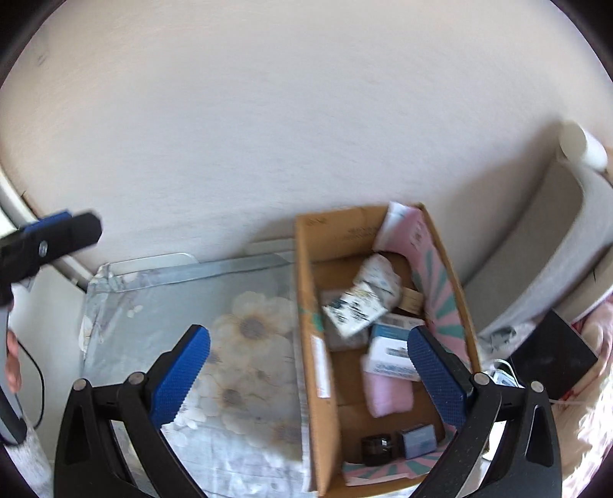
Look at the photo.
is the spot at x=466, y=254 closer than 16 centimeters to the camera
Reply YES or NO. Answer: NO
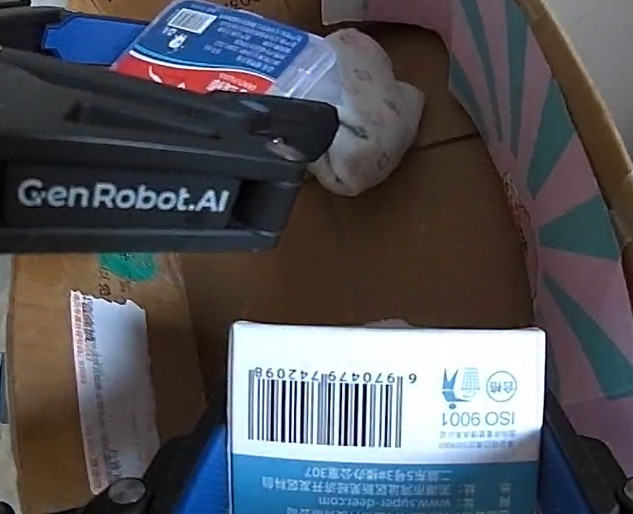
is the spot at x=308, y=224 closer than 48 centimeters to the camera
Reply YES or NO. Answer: YES
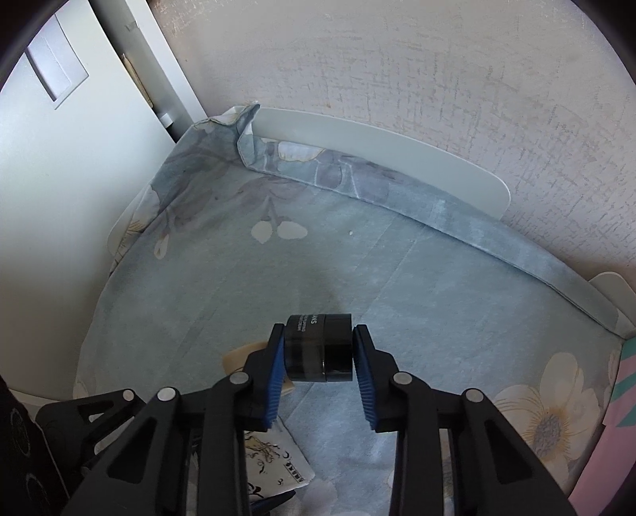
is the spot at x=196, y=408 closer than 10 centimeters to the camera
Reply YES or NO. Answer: YES
